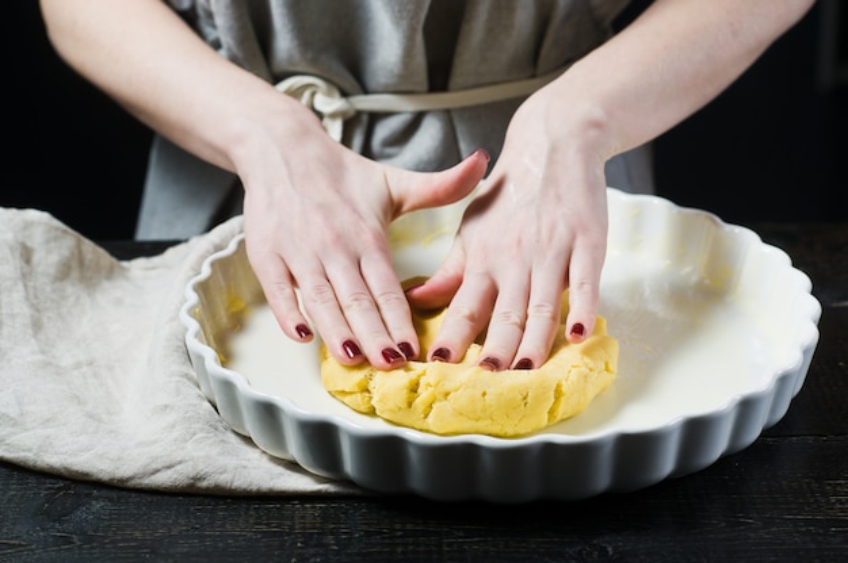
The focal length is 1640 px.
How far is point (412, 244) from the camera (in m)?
1.133
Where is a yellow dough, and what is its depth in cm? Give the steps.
Location: (477, 386)
Opposite edges: (331, 391), (612, 378)
Apparent size = √((612 − 331)² + (391 − 378)²) = 281 px
True size ≈ 15.5 cm
Depth = focal length × true size ÷ apparent size = 1640 × 15.5 ÷ 281 = 90.5 cm
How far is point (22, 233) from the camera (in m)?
1.089
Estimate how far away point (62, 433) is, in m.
0.933
